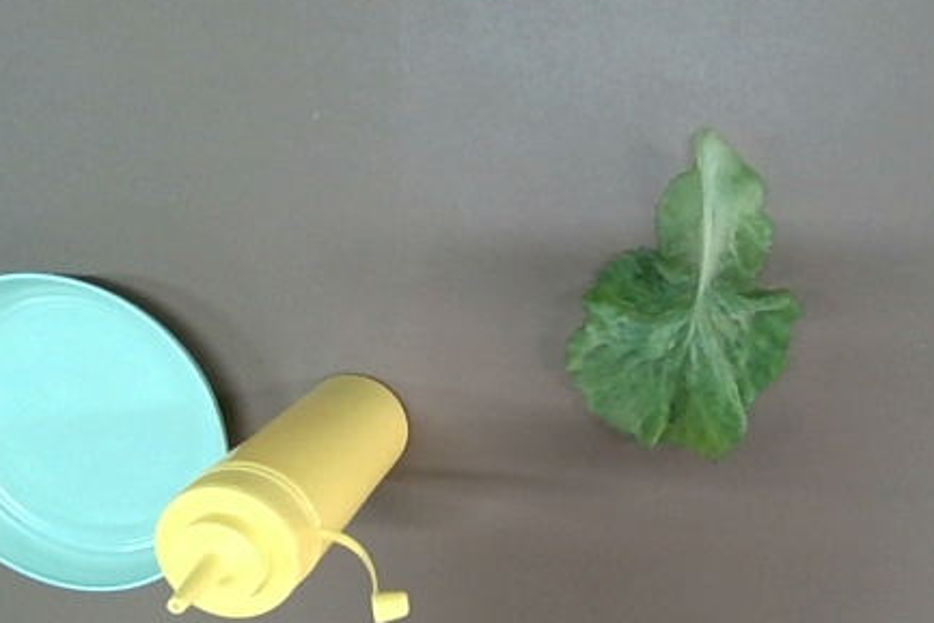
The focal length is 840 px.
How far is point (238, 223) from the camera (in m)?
0.464
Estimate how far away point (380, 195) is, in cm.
45.4
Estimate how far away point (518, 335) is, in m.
0.473
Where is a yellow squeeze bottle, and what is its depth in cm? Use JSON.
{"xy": [249, 529], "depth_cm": 33.5}
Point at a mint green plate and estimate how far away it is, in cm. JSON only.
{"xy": [57, 414], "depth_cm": 50.4}
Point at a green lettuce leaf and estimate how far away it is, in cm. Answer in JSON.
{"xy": [680, 343], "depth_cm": 45.5}
